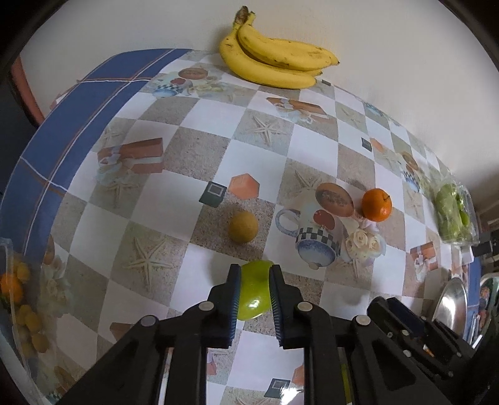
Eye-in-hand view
1. Is the bright orange near <376, 204> the wrong answer to 'which is more to the left in this image, the bright orange near <376, 204> or the dull yellow-brown fruit near <242, 230>?'
A) no B) yes
B) yes
2. Which wording, farther from or closer to, turns 'the bright orange near <376, 204> is ___ the lens than the glossy lime-green fruit near <254, 290>' into a correct statement?
A) farther from B) closer to
A) farther from
3. An arm moving in from the image's left side grabs the first object it reaches horizontally. Which is it, the bright orange near <376, 204> or the dull yellow-brown fruit near <242, 230>?
A) the bright orange B) the dull yellow-brown fruit
B) the dull yellow-brown fruit
4. If the bright orange near <376, 204> were picked up and set down right beside the glossy lime-green fruit near <254, 290>, would it have moved mostly away from the camera or toward the camera?
A) toward the camera B) away from the camera
A) toward the camera
